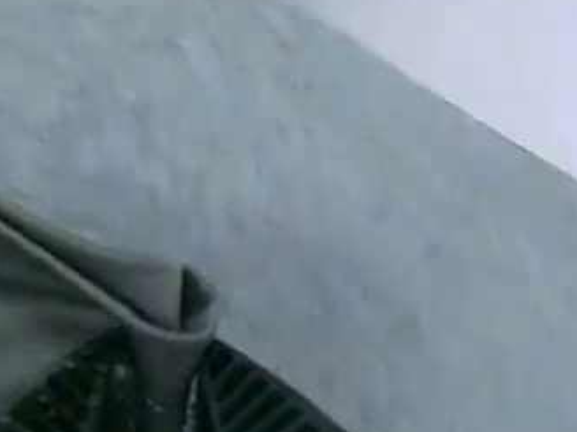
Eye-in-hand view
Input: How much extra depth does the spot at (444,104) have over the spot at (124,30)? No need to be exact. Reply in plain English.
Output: From the camera, the spot at (444,104) is more distant than the spot at (124,30) by 0.10 m.
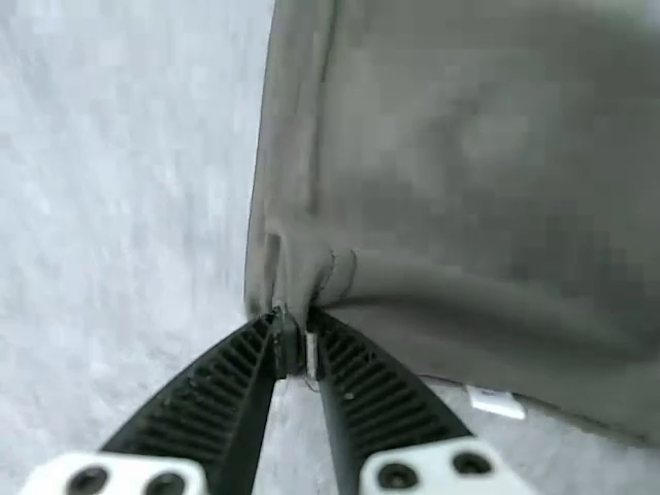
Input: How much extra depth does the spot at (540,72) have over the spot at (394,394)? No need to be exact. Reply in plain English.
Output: From the camera, the spot at (540,72) is more distant than the spot at (394,394) by 0.07 m.
